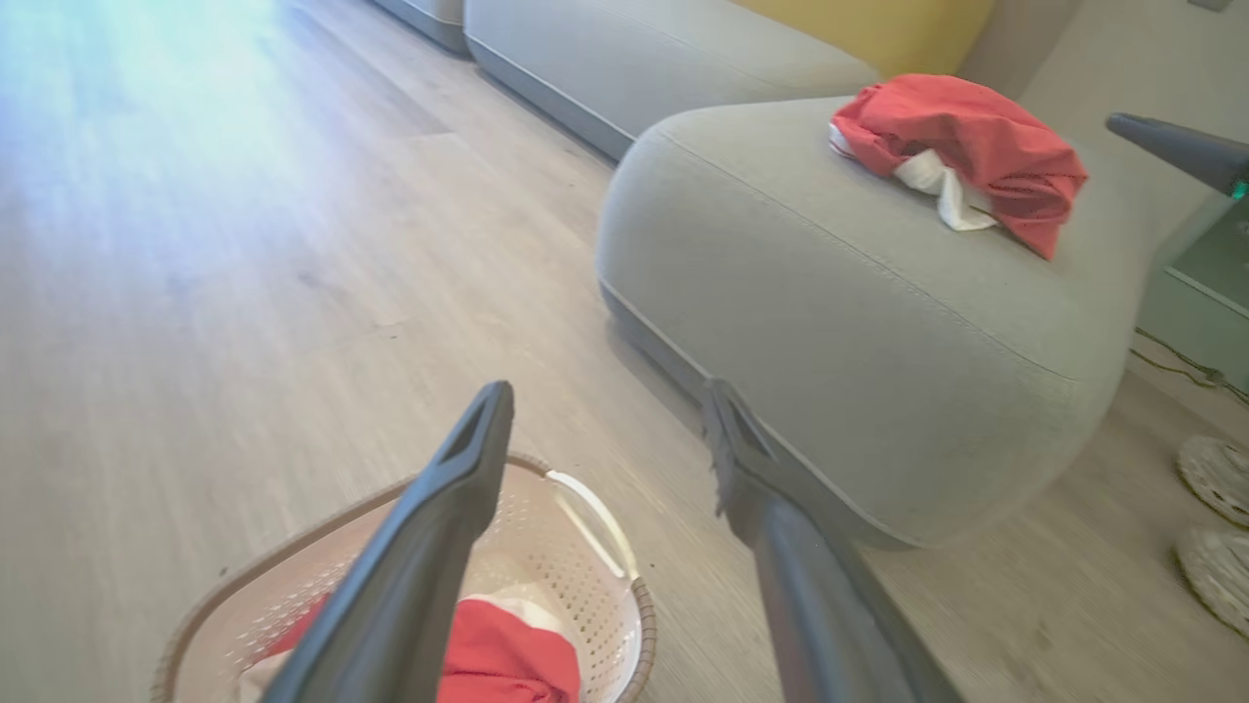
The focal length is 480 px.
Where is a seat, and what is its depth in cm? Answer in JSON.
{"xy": [858, 292], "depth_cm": 44.0}
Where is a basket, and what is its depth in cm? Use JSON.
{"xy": [575, 575], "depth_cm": 44.5}
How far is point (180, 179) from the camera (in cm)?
87.8
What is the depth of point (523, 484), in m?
0.440
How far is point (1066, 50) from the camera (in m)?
1.158
